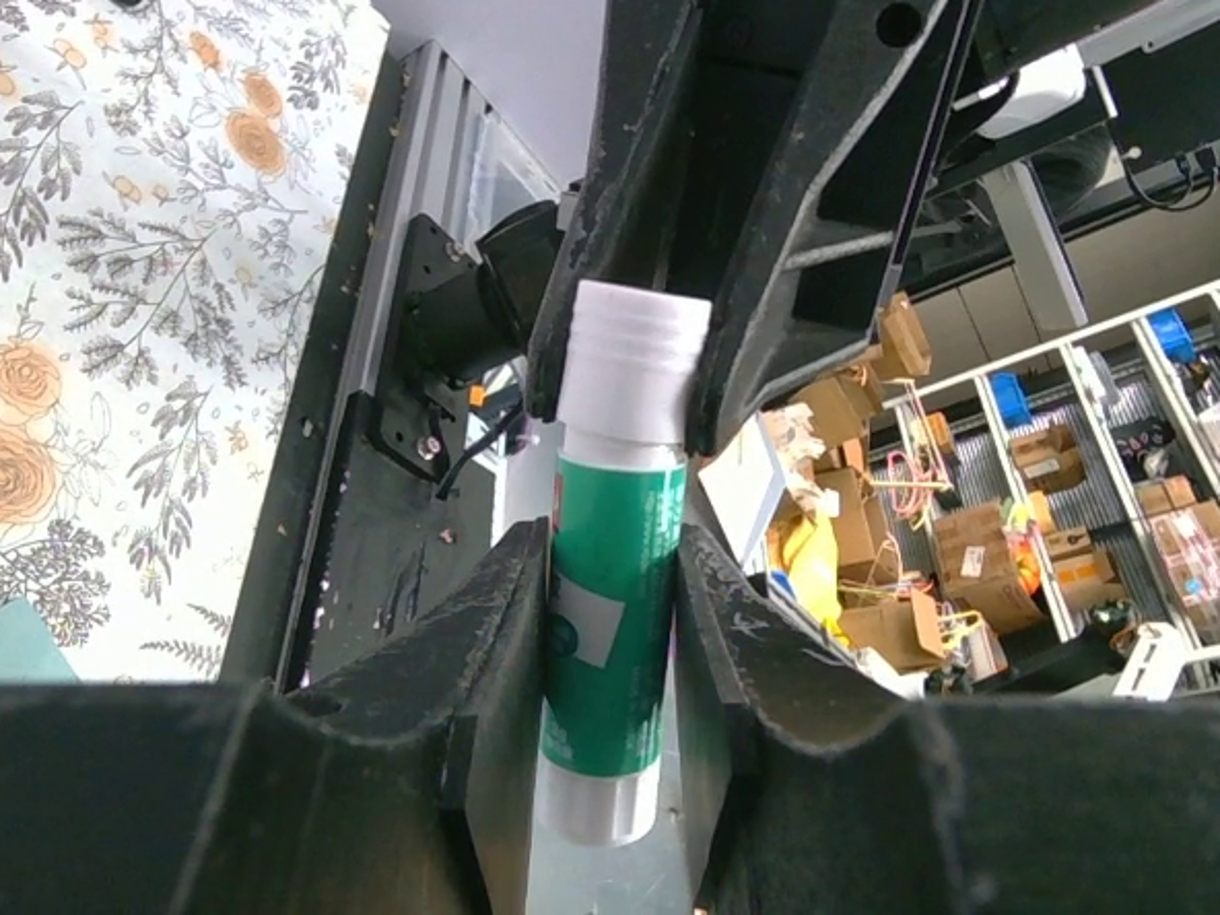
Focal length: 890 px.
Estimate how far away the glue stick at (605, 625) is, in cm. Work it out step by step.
Actual span ≈ 8.0 cm
Endpoints: (582, 844), (641, 291)
Span in the image = sqrt((641 - 582)^2 + (844 - 291)^2) = 556 px
Distance from the camera = focal length * actual span / span in the image = 890 * 8.0 / 556 = 12.8 cm
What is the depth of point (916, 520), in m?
4.030
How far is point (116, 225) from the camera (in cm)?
40.5
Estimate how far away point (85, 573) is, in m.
0.337
